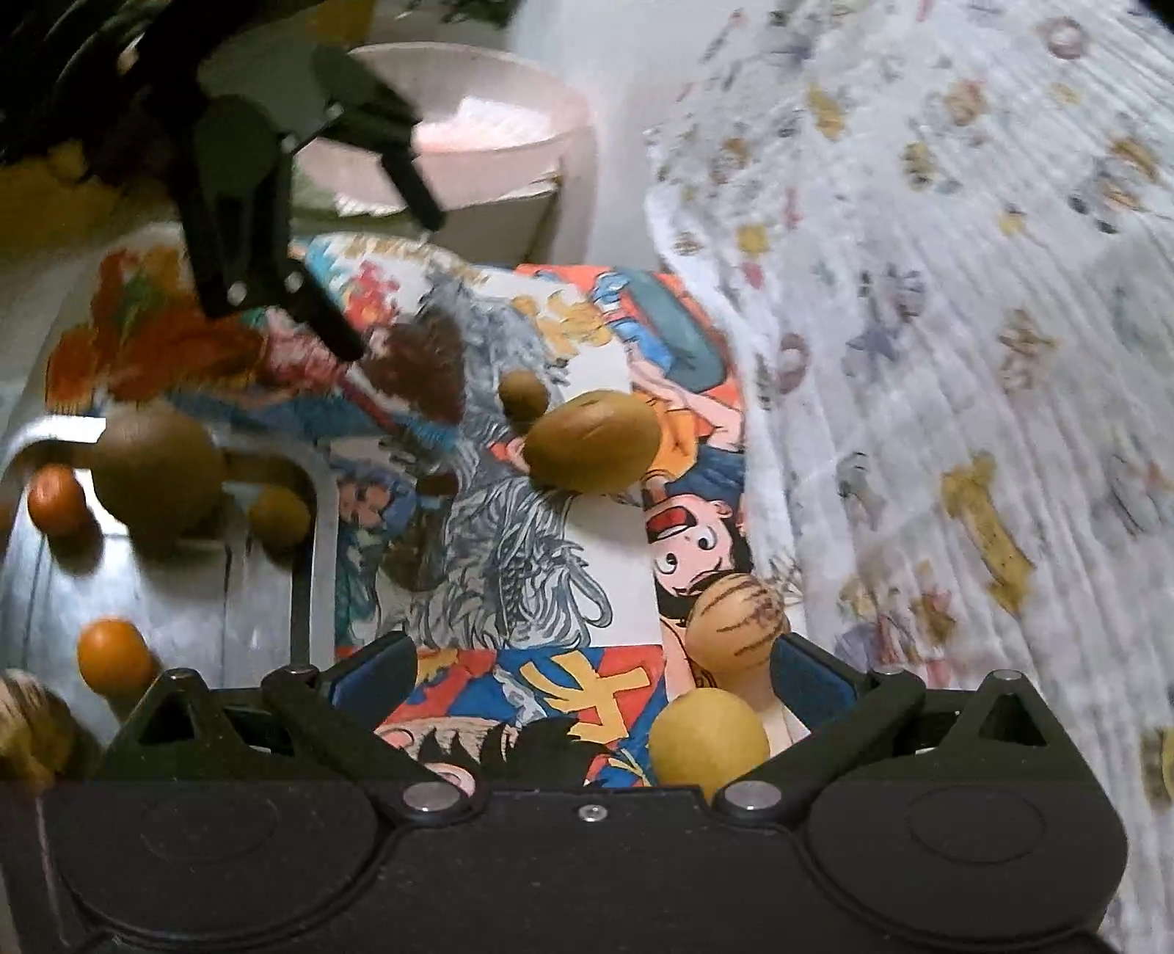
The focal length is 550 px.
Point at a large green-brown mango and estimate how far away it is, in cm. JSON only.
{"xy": [591, 450], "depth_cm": 27.3}
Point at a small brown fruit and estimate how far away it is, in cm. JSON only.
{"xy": [523, 395], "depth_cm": 29.7}
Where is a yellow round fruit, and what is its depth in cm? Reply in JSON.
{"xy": [709, 738], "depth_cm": 22.4}
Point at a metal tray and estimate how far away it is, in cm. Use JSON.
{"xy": [184, 588], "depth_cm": 19.6}
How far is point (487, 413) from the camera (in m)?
0.305
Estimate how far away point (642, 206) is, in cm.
60.5
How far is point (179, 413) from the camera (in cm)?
18.3
